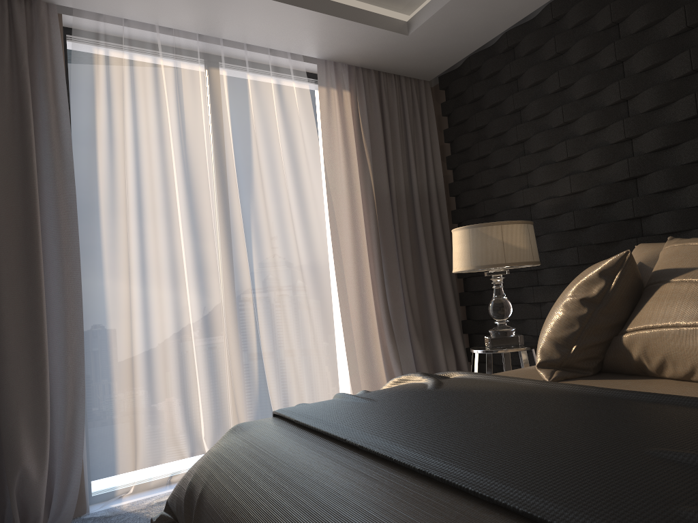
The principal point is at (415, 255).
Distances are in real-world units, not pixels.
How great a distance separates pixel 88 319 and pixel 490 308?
200 cm

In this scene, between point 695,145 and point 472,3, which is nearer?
point 695,145

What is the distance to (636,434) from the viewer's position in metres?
1.07

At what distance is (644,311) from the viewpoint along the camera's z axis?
1724mm

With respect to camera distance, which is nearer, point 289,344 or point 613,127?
point 613,127

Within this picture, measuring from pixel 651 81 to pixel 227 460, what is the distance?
250 cm

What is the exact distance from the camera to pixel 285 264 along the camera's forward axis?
3655 mm

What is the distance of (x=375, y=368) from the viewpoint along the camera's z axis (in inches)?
152

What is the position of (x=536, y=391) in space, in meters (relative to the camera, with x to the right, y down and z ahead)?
(0.32, 0.36, 1.57)

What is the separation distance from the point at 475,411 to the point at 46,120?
2.59 m

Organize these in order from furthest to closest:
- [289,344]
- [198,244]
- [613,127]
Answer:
[289,344], [198,244], [613,127]

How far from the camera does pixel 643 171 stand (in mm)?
2922

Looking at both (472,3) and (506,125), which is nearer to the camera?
(472,3)

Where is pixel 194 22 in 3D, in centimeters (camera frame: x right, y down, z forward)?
(-120, -127, 328)

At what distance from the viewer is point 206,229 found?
10.8 ft

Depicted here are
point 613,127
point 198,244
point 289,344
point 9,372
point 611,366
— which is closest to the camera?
point 611,366

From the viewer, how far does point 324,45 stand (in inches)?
146

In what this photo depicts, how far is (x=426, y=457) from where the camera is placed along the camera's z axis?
1101mm

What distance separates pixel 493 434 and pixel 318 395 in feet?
8.76

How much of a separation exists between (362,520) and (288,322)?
2.76 m

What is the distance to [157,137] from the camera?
3238mm

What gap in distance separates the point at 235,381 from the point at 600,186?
2.29m

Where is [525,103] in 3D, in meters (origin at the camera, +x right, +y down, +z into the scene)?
(0.67, -0.93, 3.64)
